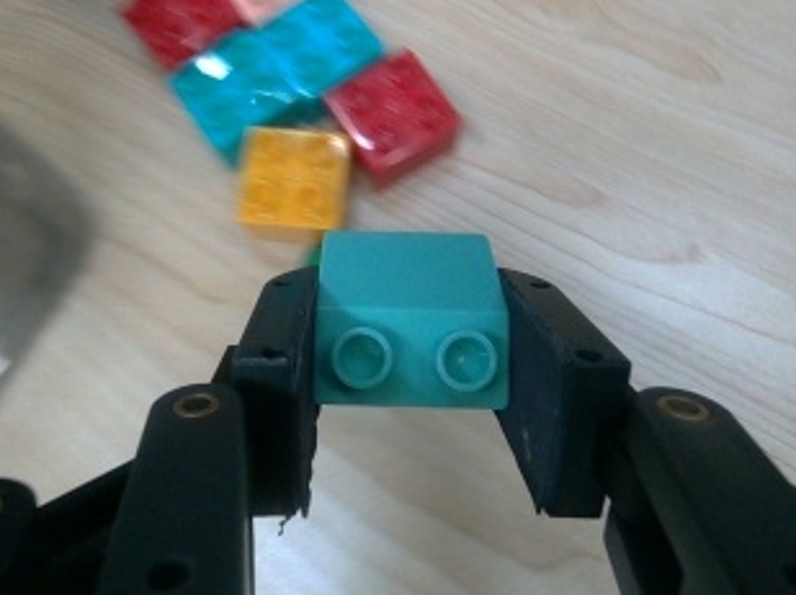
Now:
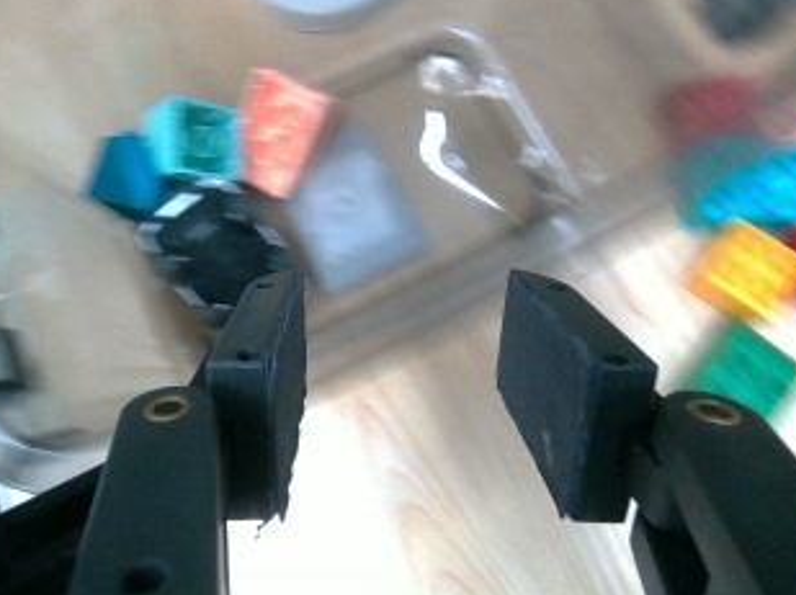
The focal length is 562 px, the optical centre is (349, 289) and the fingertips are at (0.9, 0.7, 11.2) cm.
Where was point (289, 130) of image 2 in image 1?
out of view
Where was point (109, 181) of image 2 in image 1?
out of view
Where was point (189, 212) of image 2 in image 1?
out of view
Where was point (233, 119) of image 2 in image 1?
out of view
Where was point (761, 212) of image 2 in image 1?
[270, 106]
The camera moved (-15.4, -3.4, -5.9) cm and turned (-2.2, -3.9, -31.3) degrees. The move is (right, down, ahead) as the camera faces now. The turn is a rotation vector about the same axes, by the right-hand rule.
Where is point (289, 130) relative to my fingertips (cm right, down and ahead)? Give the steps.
Same point in image 1: out of view, so can't triangulate
Estimated depth: about 24.8 cm
Right of the camera = (x - centre x) * depth / focal length = (289 - 349) * 24.8 / 562 = -2.6 cm
Down from the camera = (y - centre y) * depth / focal length = (130 - 289) * 24.8 / 562 = -7.0 cm
From the fingertips = (right, down, depth) - fingertips = (-2.6, -7.0, 24.8) - (0.9, 0.7, 11.2) = (-3.5, -7.7, 13.6) cm
Between the fingers? no
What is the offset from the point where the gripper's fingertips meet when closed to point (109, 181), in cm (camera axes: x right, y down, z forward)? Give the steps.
Same point in image 1: out of view, so can't triangulate
Estimated depth: about 23.5 cm
Right of the camera = (x - centre x) * depth / focal length = (109 - 349) * 23.5 / 562 = -10.0 cm
Down from the camera = (y - centre y) * depth / focal length = (181 - 289) * 23.5 / 562 = -4.5 cm
From the fingertips = (right, down, depth) - fingertips = (-10.0, -4.5, 23.5) - (0.9, 0.7, 11.2) = (-10.9, -5.2, 12.3) cm
Between the fingers? no
